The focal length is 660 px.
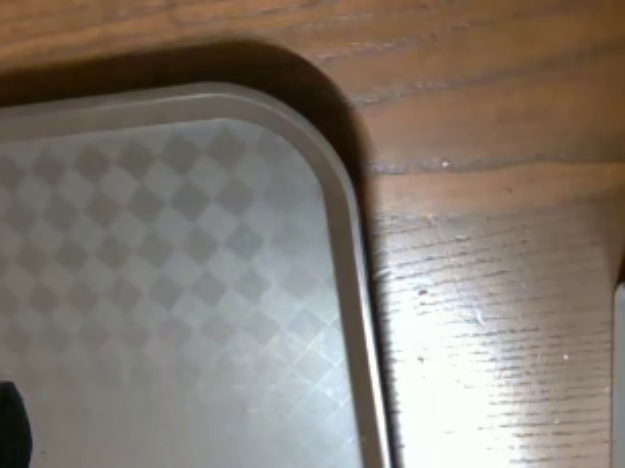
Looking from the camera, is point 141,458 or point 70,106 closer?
point 70,106

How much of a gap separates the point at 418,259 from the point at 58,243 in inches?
5.54

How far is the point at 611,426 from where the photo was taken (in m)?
0.252

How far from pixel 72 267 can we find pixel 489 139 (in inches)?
6.62

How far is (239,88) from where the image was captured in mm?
224

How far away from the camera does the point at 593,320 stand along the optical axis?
0.781ft

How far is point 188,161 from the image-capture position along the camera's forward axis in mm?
242

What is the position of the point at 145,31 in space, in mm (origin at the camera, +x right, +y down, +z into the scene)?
(-59, -71, 230)

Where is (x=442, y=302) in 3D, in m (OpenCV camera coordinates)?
(0.049, 0.025, 0.246)

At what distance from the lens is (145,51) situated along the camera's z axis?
0.763 feet

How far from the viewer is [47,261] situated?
0.879 feet

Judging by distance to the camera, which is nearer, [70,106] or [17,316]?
[70,106]

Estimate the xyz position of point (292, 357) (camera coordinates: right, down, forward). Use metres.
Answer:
(-0.008, 0.048, 0.263)

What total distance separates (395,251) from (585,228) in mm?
67

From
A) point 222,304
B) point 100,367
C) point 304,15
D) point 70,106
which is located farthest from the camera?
point 100,367

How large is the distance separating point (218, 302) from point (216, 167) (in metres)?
0.054

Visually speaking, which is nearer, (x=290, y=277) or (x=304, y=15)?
(x=304, y=15)

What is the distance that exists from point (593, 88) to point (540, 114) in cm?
1.8

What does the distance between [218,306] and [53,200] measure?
76mm

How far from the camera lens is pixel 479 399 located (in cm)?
25.8

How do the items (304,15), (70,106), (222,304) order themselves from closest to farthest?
1. (304,15)
2. (70,106)
3. (222,304)

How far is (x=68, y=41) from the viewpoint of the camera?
0.776ft

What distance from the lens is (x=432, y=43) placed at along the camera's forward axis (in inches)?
8.42
